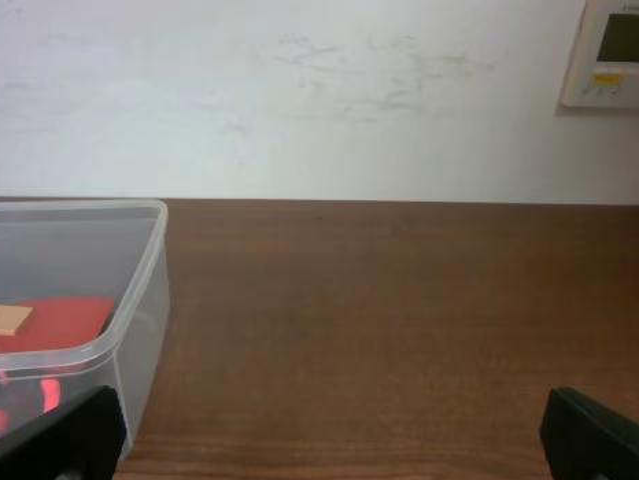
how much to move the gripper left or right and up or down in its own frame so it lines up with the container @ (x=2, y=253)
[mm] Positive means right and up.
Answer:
-270, -84
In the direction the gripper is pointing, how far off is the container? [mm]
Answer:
252
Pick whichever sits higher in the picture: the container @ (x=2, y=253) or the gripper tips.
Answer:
the container @ (x=2, y=253)
